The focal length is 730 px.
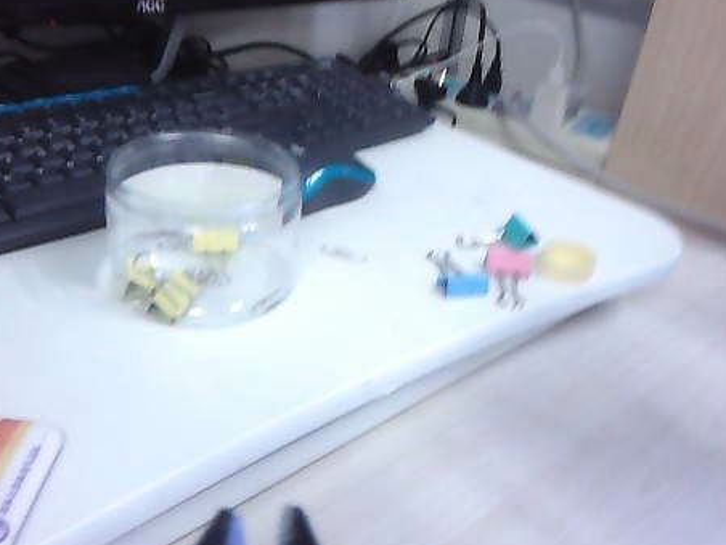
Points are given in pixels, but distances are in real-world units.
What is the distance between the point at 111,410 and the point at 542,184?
1.230ft

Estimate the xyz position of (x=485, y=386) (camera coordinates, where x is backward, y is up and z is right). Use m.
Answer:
(-0.441, -0.068, 0.073)

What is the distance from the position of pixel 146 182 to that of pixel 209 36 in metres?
0.374

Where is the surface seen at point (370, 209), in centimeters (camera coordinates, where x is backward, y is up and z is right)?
(-49.4, 4.3, 0.5)

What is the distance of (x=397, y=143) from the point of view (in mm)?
601

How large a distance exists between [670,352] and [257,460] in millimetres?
300

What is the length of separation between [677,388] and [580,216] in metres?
0.131

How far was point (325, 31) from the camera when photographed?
31.68 inches

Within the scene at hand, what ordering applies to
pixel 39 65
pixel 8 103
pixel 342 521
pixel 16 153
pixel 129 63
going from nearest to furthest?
1. pixel 342 521
2. pixel 16 153
3. pixel 8 103
4. pixel 39 65
5. pixel 129 63

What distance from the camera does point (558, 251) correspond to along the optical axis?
449 millimetres

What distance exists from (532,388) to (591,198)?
0.578 ft

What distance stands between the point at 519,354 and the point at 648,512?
0.125m

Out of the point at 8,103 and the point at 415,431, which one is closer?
the point at 415,431

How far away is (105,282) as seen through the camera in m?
0.386

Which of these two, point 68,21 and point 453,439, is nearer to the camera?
point 453,439

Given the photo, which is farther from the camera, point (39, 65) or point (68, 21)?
point (39, 65)

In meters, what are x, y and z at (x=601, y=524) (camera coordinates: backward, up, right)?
(-0.362, -0.121, 0.114)

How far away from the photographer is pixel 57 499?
0.267 m

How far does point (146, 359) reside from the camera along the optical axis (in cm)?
33.8

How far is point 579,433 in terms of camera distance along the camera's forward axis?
16.34 inches

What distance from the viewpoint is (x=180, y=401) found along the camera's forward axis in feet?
1.041

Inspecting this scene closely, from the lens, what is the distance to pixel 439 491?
14.49 inches

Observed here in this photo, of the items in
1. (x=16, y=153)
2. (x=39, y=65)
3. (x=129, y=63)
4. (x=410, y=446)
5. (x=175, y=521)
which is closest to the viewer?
(x=175, y=521)
